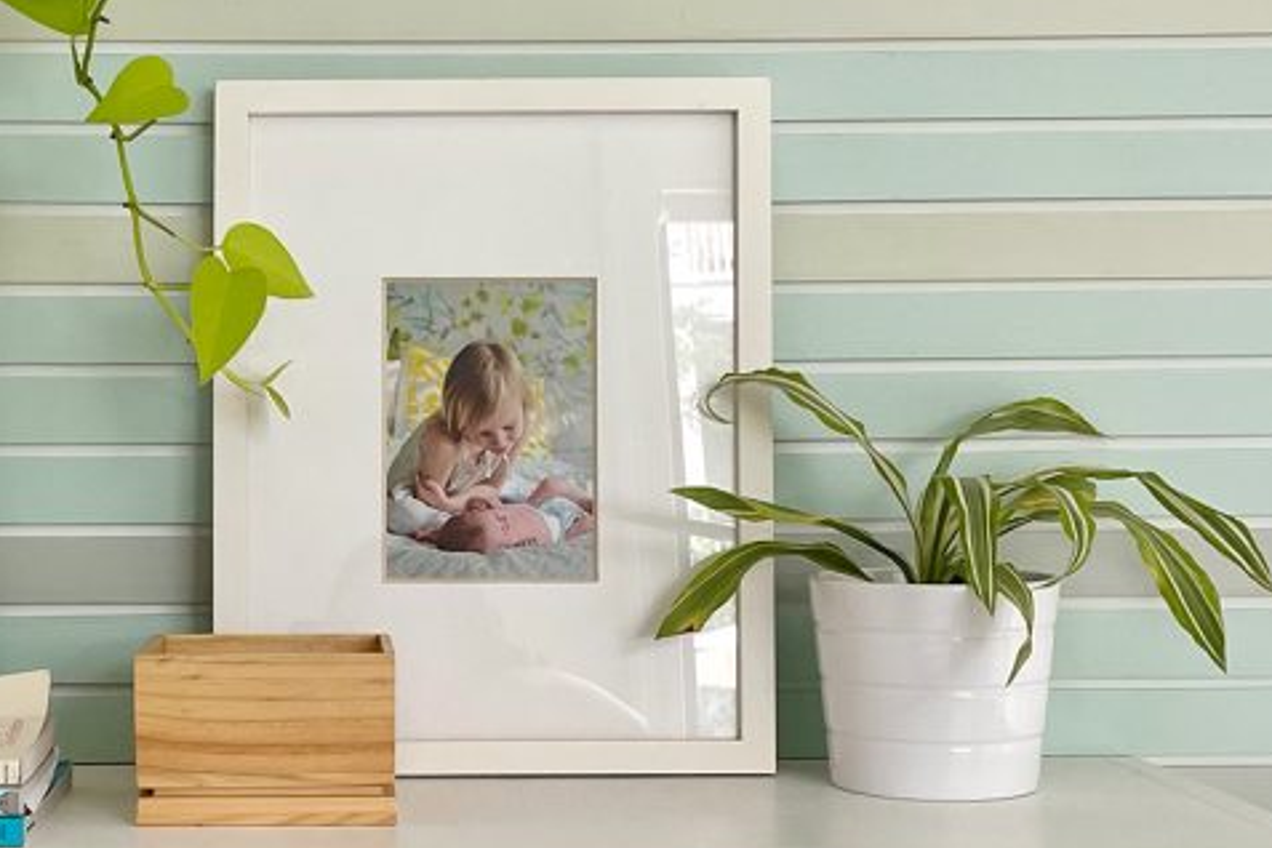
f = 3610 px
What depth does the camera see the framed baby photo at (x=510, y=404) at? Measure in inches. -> About 75.7 in
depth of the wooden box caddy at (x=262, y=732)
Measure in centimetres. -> About 173.2 cm
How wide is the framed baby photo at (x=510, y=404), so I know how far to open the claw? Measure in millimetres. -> About 298 mm
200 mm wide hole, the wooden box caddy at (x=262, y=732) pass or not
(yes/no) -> Yes
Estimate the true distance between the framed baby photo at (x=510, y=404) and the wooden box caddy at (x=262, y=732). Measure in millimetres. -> About 282 mm
